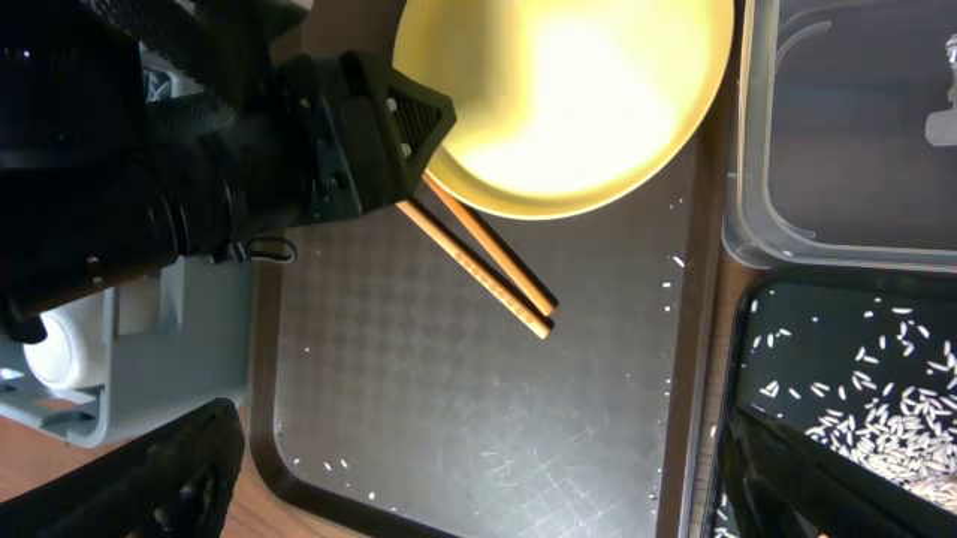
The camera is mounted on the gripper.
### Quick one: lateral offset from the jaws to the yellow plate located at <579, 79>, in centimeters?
Right by 5.7 cm

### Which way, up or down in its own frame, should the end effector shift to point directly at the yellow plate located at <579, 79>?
Up

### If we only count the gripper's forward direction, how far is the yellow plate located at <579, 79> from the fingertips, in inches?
~8.6 in

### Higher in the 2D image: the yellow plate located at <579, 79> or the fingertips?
The yellow plate located at <579, 79>

